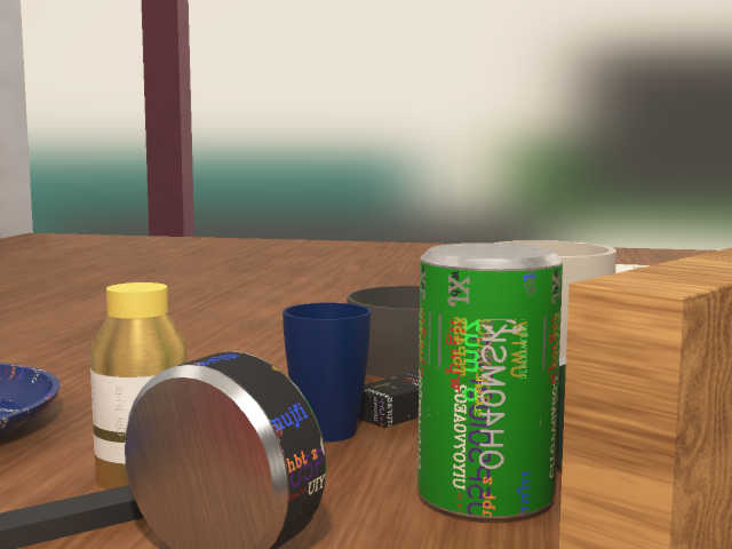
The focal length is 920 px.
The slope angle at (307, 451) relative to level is 77 deg.
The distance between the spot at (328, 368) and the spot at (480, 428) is 0.13 m.
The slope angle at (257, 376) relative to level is 27 deg.
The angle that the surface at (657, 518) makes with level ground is 90 deg.
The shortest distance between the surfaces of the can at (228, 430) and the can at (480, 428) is 0.07 m.
